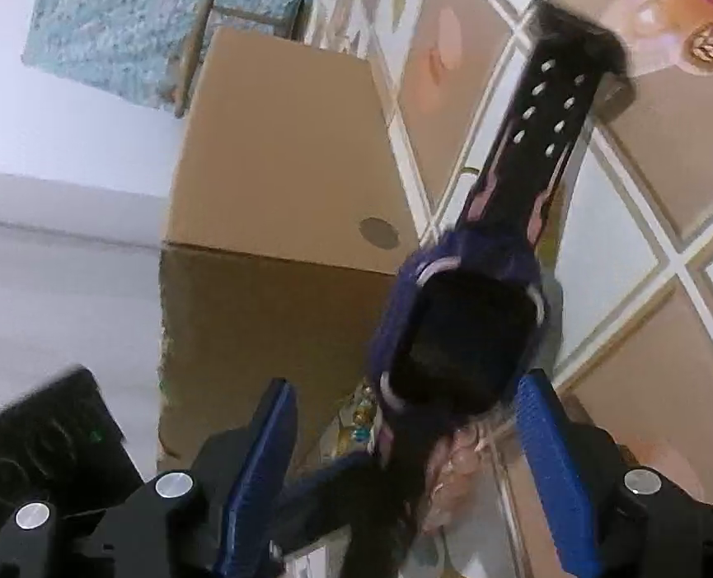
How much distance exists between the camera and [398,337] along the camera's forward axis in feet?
0.384

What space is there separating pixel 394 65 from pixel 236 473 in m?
0.247

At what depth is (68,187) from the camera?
1.556m

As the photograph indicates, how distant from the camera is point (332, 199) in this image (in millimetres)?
223

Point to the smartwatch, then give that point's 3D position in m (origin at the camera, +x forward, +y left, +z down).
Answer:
[463, 328], at (0.116, -0.025, 0.009)

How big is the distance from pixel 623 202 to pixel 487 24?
9.6 centimetres

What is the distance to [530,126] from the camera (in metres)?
0.109

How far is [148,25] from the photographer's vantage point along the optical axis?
5.555 feet

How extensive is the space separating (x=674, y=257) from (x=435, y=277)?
0.172 ft

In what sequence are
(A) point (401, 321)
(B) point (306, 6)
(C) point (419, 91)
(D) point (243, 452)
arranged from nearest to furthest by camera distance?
1. (D) point (243, 452)
2. (A) point (401, 321)
3. (C) point (419, 91)
4. (B) point (306, 6)

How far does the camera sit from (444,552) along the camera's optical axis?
0.158 m

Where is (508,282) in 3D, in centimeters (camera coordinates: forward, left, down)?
(11.1, -3.4, -0.1)

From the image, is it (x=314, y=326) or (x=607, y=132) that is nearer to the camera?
(x=607, y=132)

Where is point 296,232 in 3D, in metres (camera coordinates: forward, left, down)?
(0.201, 0.024, -0.022)

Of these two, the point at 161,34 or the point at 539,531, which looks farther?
the point at 161,34

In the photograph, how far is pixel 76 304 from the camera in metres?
1.552

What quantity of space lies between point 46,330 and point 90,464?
61.95 inches

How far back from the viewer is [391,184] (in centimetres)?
24.5
